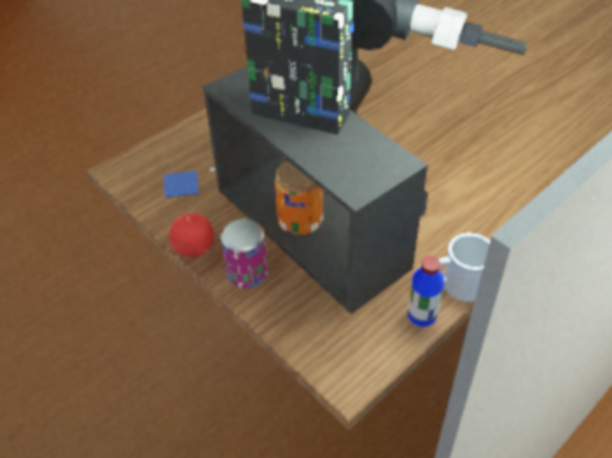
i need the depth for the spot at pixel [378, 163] I'd estimate 3.6 ft.
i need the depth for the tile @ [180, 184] I'd estimate 4.7 ft.
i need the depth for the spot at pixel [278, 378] I'd estimate 6.8 ft.
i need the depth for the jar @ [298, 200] I'd estimate 4.1 ft.
